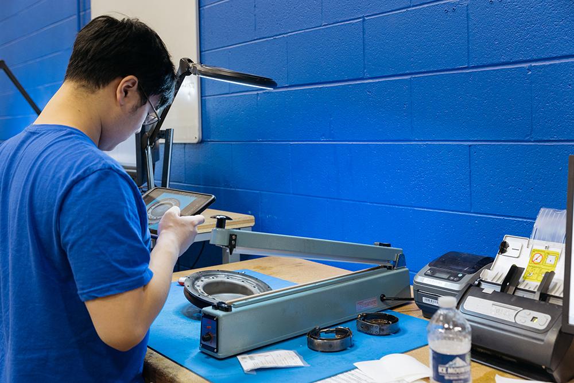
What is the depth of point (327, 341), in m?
1.185
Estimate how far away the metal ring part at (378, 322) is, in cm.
130.2
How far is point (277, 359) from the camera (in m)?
1.119
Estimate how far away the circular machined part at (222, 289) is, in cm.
143.8
